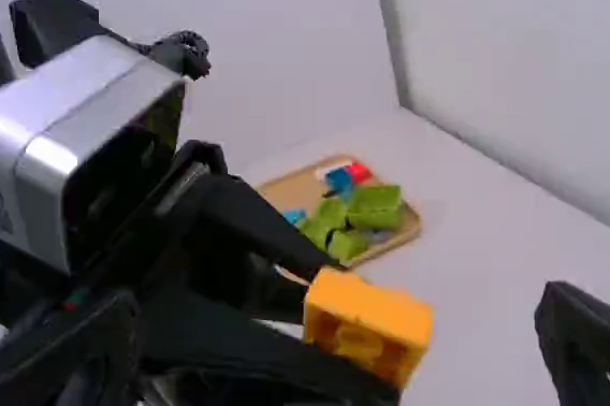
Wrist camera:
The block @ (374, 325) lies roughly 1.5 centimetres from the fingertips.
